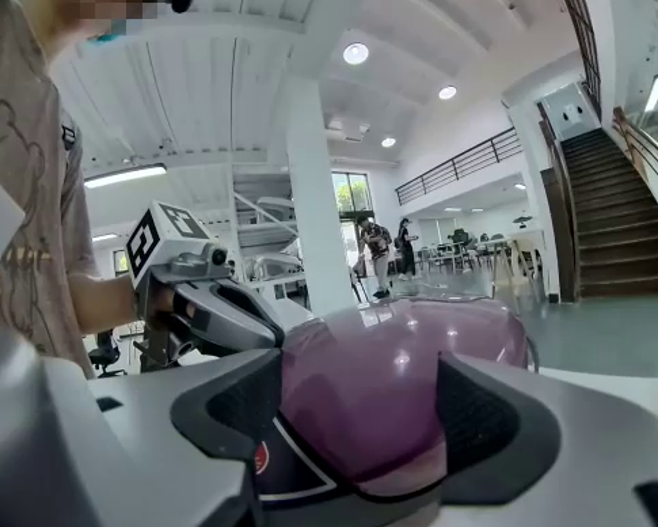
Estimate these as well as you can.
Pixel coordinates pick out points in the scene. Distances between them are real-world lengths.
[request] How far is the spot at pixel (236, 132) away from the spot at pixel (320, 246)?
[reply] 2.12 m.
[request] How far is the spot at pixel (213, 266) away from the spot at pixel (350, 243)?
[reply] 7.91 m.
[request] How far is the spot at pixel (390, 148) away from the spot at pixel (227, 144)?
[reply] 6.83 m.
